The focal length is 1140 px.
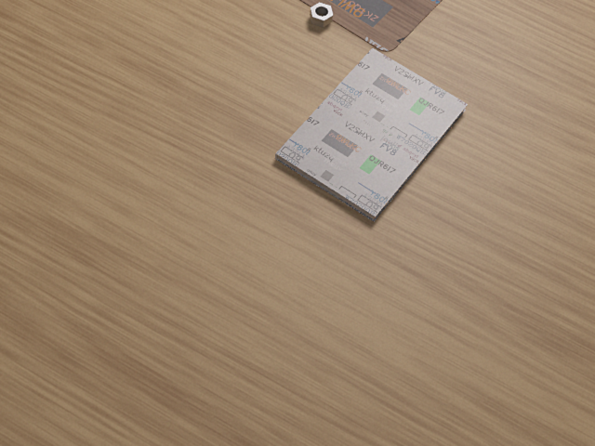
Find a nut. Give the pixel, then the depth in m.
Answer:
(321, 10), 1.433 m

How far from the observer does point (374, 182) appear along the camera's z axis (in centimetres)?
129.9

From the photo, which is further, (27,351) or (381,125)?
(381,125)

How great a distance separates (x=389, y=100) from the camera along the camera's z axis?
136.2 cm

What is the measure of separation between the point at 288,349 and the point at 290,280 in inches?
3.27

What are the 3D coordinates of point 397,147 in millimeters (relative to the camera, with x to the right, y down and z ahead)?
(116, -88, 1327)

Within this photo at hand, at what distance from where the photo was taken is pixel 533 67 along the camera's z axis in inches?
55.97

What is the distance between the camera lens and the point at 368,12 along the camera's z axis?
1.445 meters

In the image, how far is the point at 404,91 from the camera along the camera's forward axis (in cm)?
137.1

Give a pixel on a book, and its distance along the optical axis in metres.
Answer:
(371, 134), 1.334 metres

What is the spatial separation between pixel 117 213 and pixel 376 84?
35.1cm

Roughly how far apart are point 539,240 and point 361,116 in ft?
0.823

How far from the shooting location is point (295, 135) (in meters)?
1.325

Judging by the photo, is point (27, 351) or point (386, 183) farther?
point (386, 183)

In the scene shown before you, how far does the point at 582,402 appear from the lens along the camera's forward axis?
1190 mm

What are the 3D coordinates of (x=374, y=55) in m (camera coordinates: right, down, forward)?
(0.094, -0.205, 1.397)

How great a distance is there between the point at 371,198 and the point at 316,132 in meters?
0.107

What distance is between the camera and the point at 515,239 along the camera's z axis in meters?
1.288
